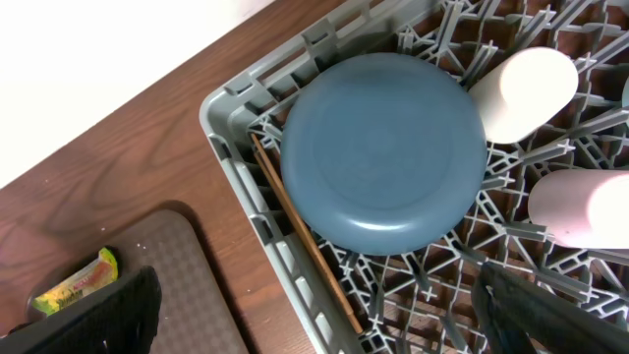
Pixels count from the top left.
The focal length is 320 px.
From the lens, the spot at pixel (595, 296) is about 30.8 cm away.
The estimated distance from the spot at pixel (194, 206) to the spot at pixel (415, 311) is 30.4 cm.
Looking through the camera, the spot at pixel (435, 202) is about 26.5 cm away.
